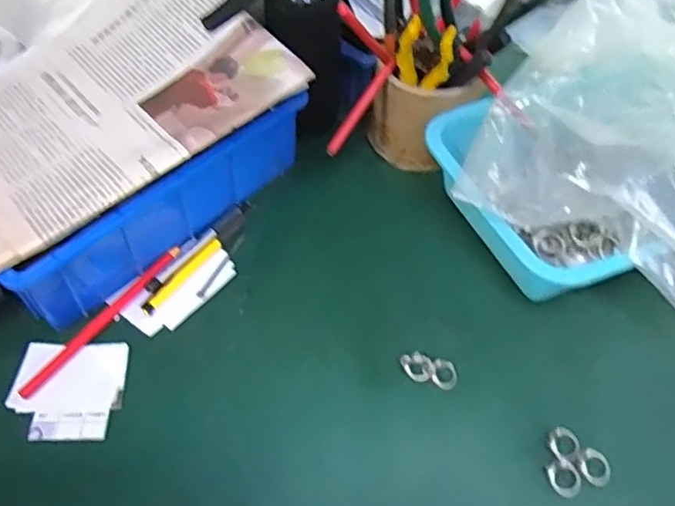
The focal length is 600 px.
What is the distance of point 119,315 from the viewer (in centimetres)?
47.4

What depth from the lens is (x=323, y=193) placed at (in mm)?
574

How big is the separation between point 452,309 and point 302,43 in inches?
10.72

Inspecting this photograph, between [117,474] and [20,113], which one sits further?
[20,113]

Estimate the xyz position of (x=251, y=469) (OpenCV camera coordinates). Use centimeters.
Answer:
(-6.0, 15.0, 41.4)

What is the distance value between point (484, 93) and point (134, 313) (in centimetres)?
34.8

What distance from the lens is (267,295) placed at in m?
0.496

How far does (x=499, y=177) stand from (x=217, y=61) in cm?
24.2

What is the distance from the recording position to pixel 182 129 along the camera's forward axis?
454 millimetres

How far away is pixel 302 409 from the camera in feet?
1.437

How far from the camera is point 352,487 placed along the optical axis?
0.412 m

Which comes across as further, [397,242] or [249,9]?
[397,242]

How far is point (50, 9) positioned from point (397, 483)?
884 millimetres

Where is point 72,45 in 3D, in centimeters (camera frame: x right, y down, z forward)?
(-22.4, -17.6, 49.7)

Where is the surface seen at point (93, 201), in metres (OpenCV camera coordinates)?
(-0.173, -0.036, 0.418)

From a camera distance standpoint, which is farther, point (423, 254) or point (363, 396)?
point (423, 254)

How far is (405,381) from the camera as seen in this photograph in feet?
1.483

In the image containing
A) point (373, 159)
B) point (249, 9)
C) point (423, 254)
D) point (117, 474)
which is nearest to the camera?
point (117, 474)

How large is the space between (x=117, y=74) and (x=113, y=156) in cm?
8.4

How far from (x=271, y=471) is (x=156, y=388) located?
10.7 cm

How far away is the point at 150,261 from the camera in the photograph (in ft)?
1.634

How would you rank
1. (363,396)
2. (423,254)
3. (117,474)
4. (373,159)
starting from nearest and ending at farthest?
1. (117,474)
2. (363,396)
3. (423,254)
4. (373,159)

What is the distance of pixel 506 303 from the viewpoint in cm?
50.6
